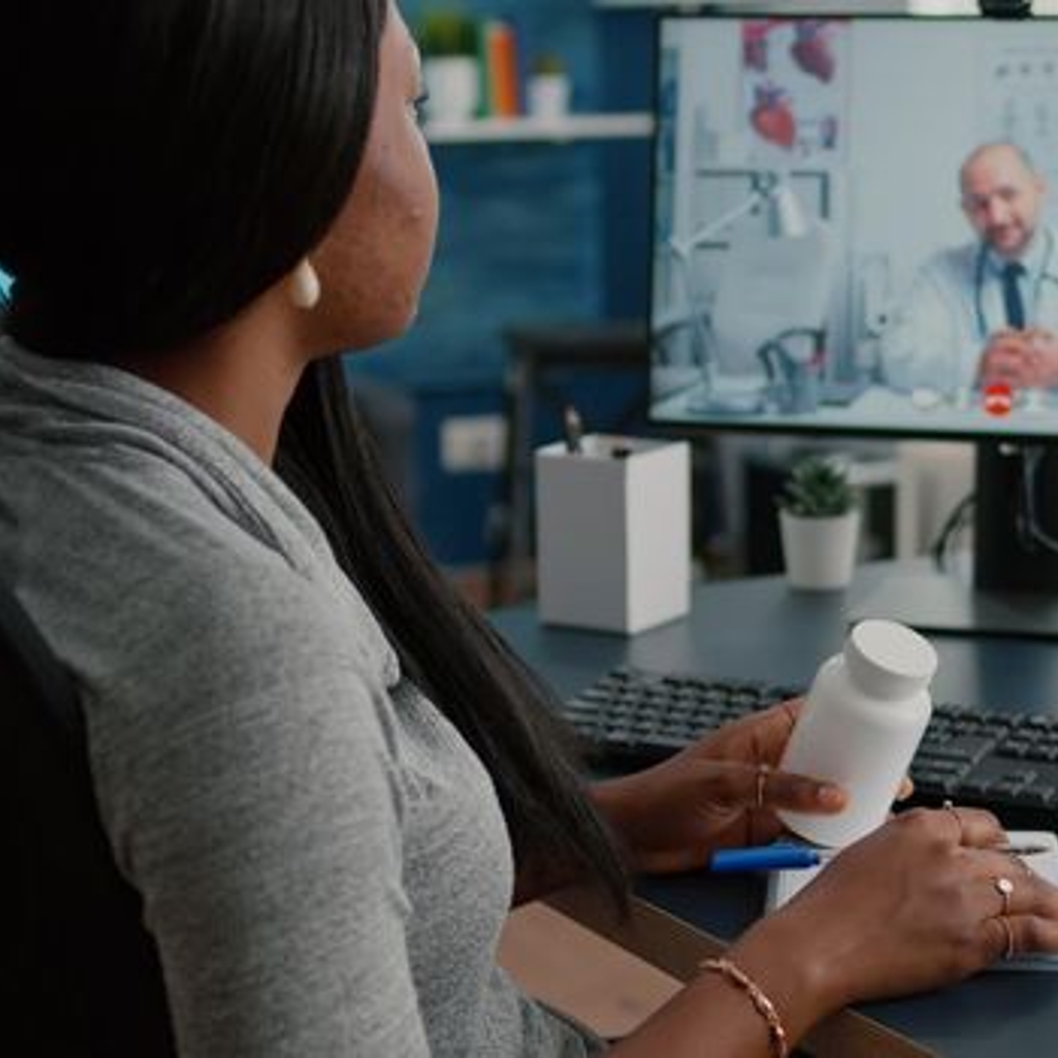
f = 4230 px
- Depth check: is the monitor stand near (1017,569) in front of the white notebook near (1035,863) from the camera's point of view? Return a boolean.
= false
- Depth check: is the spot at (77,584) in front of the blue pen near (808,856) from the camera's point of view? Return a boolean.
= true
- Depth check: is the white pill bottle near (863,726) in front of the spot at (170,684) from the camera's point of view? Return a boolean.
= false
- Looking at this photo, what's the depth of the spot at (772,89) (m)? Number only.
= 2.523
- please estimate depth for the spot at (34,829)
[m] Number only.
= 1.630
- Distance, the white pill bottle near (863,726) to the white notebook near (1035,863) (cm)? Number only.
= 10.9
